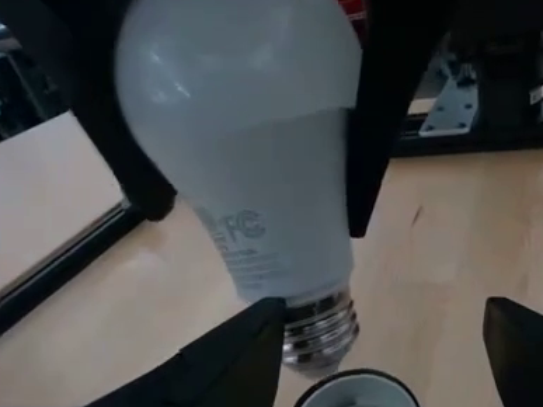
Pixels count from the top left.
Which horizontal side of the bulb at <247, 143> does the robot's hand occupy in the photo? Right.
Up or down: which image direction moves the gripper toward the bulb at <247, 143>? Up.
